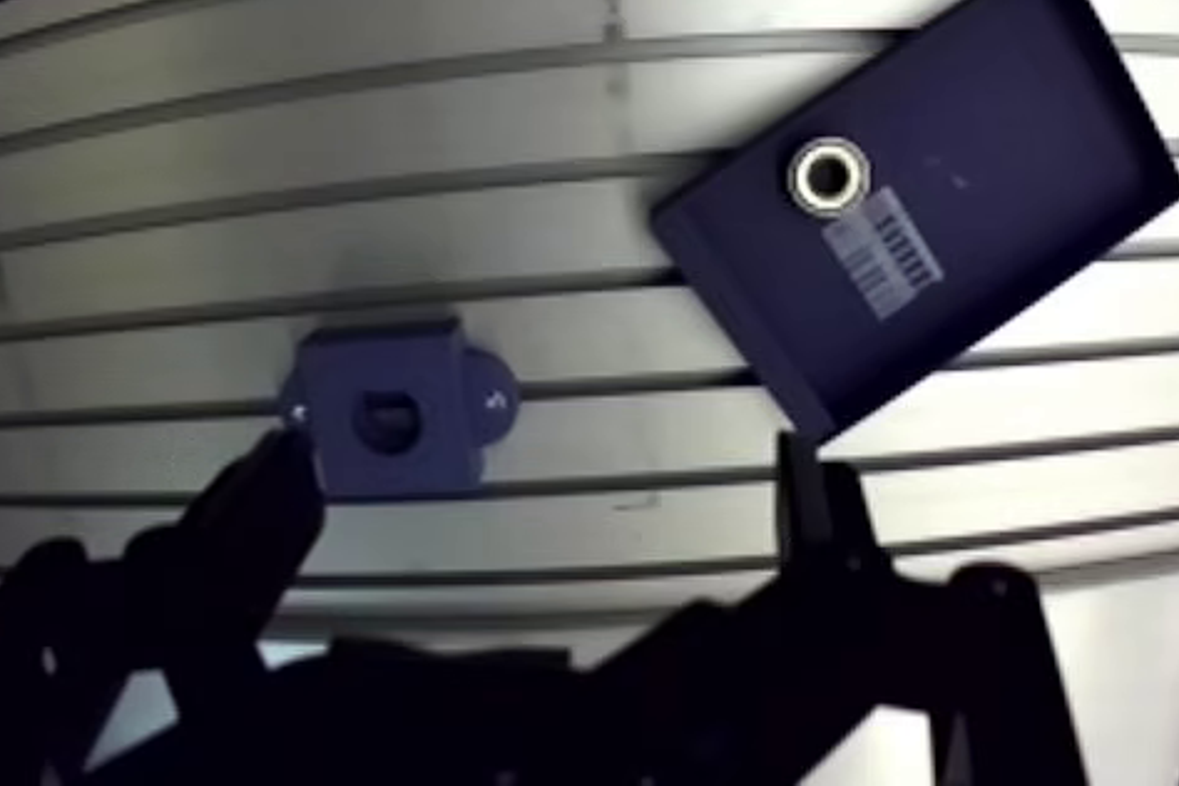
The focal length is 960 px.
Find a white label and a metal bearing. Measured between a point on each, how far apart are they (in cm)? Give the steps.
White label: pixel (874, 240), depth ≈ 41.5 cm
Metal bearing: pixel (829, 172), depth ≈ 40.3 cm
Difference across the image ≈ 3.5 cm
Depth difference = 41.5 − 40.3 = 1.2 cm
Distance = √(difference across the image² + depth difference²) = √(3.5² + 1.2²) = 3.7 cm
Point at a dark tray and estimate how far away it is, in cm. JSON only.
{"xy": [991, 115], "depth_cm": 40.1}
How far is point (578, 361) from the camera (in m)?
0.433
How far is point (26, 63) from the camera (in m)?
0.369
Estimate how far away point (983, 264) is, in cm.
42.1
